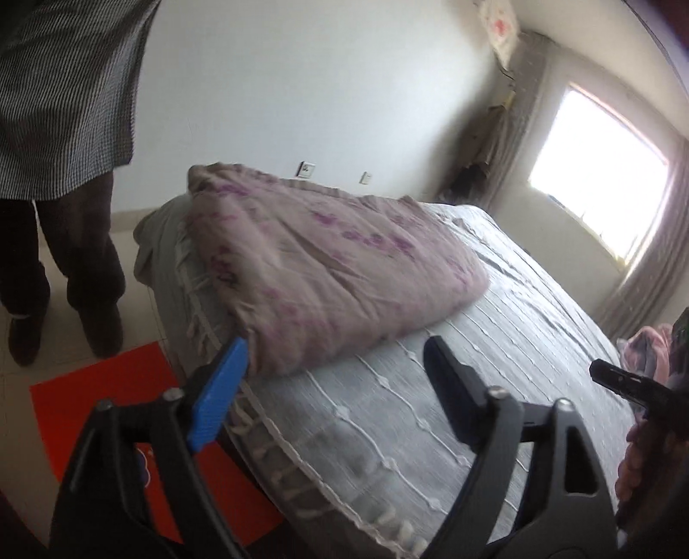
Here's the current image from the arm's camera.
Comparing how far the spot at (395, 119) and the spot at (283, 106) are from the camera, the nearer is the spot at (283, 106).
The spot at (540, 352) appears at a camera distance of 48 centimeters.
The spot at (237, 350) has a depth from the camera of 10 centimeters.
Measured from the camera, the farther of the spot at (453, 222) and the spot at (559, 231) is the spot at (559, 231).
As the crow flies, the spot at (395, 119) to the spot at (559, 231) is 189 centimeters.
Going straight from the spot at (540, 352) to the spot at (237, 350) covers 69 centimeters.
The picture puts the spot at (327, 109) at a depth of 115 centimeters.
